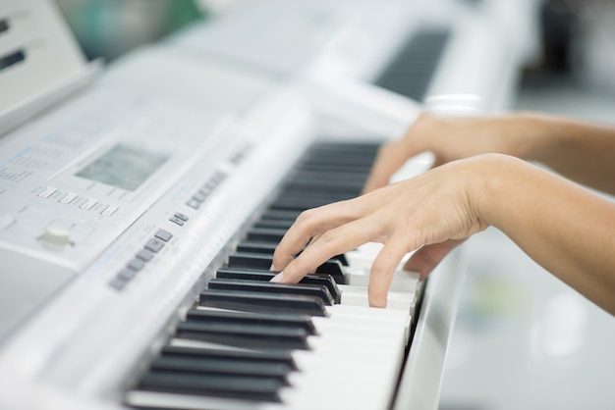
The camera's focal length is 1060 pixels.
- Compare the depth of the lcd display screen near (123, 167) and the black key near (212, 385). Which is farther?
- The lcd display screen.
- Compare the depth of pixel (15, 60) and pixel (295, 291). Which is farther?
- Pixel (15, 60).
- distance from camera to pixel (1, 124)? Report lengths in centimeters.
- 77.6 cm.
- From where this photo was taken, how far away is pixel (193, 207)? Report lengths in centimeters.
- 74.5 cm.
